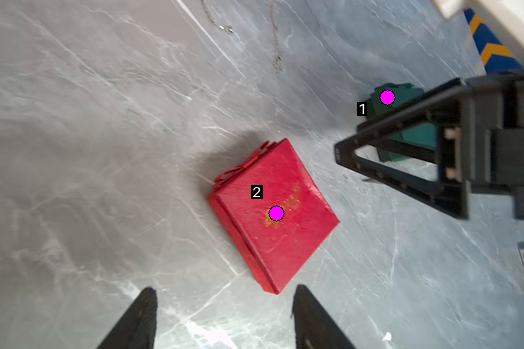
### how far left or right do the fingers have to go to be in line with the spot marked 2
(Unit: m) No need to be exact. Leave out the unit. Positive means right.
+0.04

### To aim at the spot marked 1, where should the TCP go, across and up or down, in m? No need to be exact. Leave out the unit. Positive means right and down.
+0.20, -0.01

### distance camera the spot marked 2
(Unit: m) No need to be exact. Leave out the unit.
0.20

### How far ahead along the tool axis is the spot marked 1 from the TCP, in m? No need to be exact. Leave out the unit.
0.24

